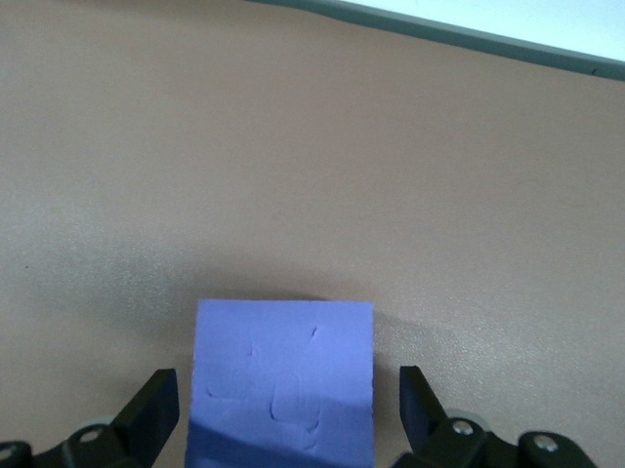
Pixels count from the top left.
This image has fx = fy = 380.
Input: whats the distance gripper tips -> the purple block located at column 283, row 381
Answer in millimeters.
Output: ~40 mm
